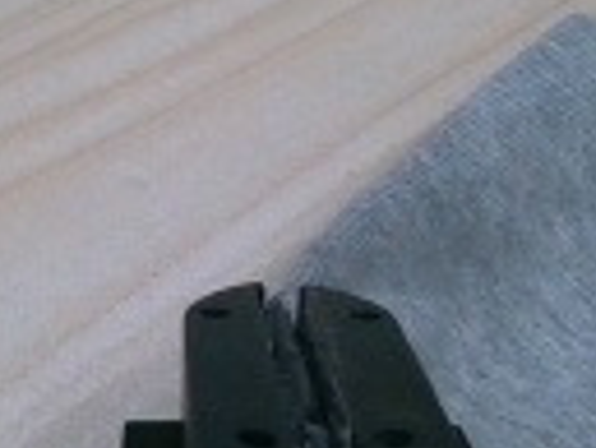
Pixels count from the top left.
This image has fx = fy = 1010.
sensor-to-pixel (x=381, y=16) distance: 17.1cm.
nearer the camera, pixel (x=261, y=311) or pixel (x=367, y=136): Pixel (x=261, y=311).
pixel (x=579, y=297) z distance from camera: 12.8cm.
